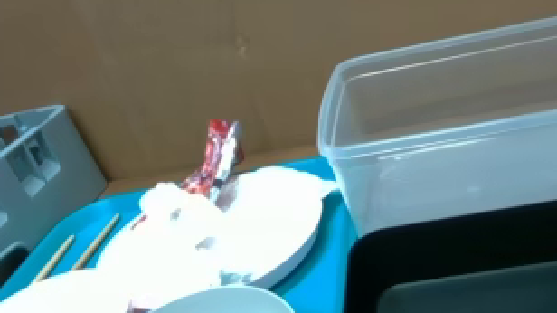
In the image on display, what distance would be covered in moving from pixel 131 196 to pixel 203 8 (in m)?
0.203

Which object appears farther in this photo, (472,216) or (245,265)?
(245,265)

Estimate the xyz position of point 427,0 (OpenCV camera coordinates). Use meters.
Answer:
(0.146, -0.152, 0.559)

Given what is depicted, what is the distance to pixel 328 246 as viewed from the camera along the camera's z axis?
0.448m

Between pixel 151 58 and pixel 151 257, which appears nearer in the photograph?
pixel 151 257

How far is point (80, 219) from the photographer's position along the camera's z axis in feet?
1.998

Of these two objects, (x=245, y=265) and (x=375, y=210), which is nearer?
(x=375, y=210)

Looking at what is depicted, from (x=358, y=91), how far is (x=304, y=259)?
0.157m

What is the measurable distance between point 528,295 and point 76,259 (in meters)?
0.387

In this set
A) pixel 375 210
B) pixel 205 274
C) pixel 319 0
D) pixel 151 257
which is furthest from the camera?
pixel 319 0

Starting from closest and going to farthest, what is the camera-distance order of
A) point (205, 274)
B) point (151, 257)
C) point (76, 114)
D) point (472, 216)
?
point (472, 216)
point (205, 274)
point (151, 257)
point (76, 114)

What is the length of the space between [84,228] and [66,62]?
7.38 inches

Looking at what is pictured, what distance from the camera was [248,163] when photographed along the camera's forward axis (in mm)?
650

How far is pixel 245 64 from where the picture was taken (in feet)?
2.044

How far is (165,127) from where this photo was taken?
675mm

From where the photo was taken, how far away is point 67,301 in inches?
15.66

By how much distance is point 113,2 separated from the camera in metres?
0.617

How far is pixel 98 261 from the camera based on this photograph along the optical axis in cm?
53.1

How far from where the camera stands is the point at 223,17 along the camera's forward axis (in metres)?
0.604

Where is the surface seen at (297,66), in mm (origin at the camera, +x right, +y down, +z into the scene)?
(22, -94, 614)

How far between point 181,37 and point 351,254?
13.72 inches

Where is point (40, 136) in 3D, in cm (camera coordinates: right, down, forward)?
(-23.9, -2.0, 62.7)

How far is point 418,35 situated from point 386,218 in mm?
253
